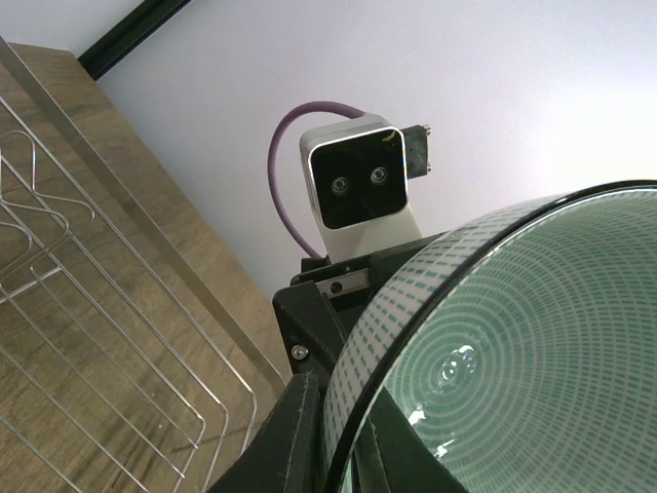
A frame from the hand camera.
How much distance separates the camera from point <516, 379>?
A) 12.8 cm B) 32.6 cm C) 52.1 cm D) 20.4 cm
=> A)
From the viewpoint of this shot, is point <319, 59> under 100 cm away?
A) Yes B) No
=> A)
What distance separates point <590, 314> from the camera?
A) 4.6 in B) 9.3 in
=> A)
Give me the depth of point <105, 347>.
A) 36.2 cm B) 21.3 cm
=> A)
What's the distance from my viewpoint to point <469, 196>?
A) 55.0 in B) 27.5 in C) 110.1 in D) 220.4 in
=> B)
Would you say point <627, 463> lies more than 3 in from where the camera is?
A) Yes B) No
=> A)
